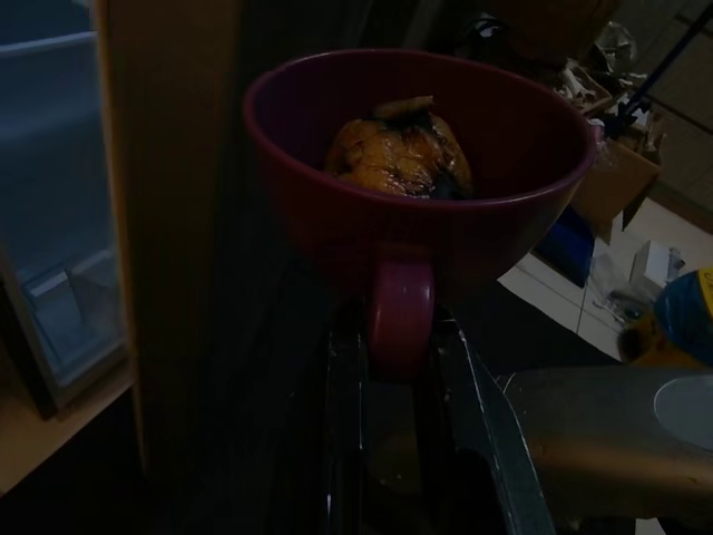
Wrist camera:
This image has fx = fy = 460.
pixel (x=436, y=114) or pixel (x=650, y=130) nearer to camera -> pixel (x=436, y=114)
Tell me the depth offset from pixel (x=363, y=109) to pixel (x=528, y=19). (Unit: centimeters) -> around 69.6 centimeters
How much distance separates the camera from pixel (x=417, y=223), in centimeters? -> around 8.6 centimeters
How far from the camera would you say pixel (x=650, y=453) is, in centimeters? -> around 20.0 centimeters
